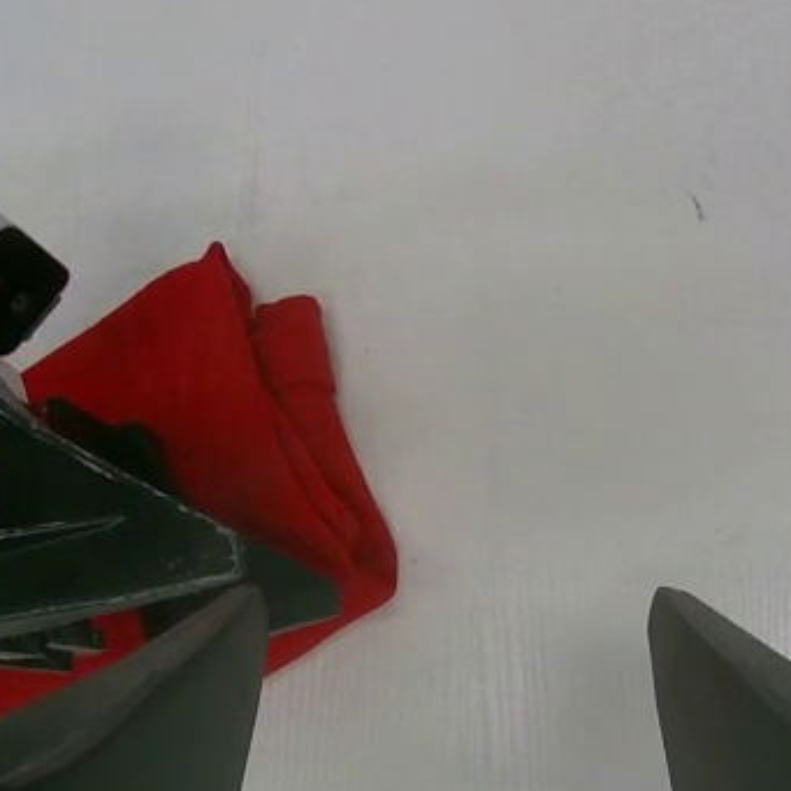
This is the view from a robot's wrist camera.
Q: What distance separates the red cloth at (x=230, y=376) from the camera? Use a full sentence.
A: The z-distance from the camera to the red cloth at (x=230, y=376) is 15.4 inches.
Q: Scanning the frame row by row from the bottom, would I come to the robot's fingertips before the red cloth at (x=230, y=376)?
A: Yes.
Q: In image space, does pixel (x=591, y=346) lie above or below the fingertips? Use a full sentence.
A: In the frame, pixel (x=591, y=346) is above the fingertips.
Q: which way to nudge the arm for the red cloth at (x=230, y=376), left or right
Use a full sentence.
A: The red cloth at (x=230, y=376) lies to the gripper's left.
